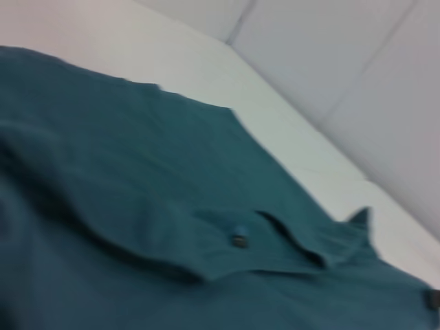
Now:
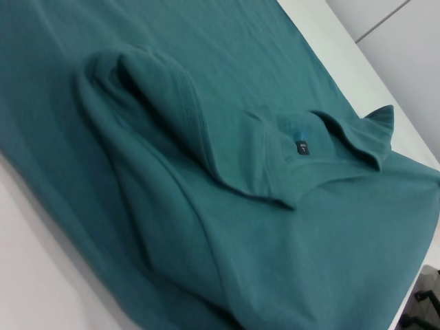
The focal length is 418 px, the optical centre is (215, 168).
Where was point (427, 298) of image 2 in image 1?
out of view
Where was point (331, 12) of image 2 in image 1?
[412, 221]
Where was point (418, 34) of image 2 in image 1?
out of view
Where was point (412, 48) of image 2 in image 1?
out of view
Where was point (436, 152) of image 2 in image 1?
out of view
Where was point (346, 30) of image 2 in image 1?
[433, 237]
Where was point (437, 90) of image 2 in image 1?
out of view
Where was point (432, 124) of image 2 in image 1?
out of view
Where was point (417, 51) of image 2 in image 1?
out of view
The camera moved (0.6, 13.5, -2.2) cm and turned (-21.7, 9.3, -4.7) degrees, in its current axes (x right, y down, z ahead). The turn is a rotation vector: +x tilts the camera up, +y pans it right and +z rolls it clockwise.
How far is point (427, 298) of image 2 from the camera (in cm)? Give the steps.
Same point in image 1: out of view, so can't triangulate
Estimated depth ≈ 245.1 cm
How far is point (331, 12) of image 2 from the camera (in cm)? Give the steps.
Same point in image 1: (412, 221)
Lens distortion: small
Without the rotation = (412, 221) rotated by (21.7, -9.3, 4.7) degrees = (338, 74)
Parallax in y = 74 − 12 = 62 px
Pixels from centre = 74 − 168 = -94 px
Depth = (focal length × move down − pixels from centre × move ahead) ÷ parallax = (418 × 13.5 − (-94) × (-2.2)) ÷ 62 = (5643 − 206.8) ÷ 62 = 5436.2 ÷ 62 = 87.7 cm
